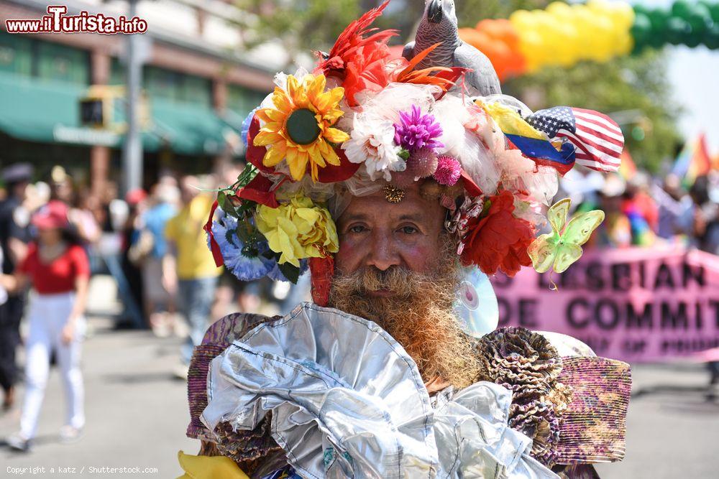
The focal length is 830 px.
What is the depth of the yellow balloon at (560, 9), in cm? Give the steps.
Edge pixels: (546, 6), (570, 11)
True size ≈ 32.3 cm
Size in pixels = √((570 - 546)² + (11 - 6)²) = 25 px
Distance from the camera = focal length × true size / size in pixels = 830 × 32.3 / 25 = 1072.4 cm
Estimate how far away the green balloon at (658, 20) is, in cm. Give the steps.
Edge pixels: (658, 7), (658, 32)
True size ≈ 32.0 cm
Size in pixels = 32 - 7 = 25 px
Distance from the camera = focal length × true size / size in pixels = 830 × 32.0 / 25 = 1062.4 cm
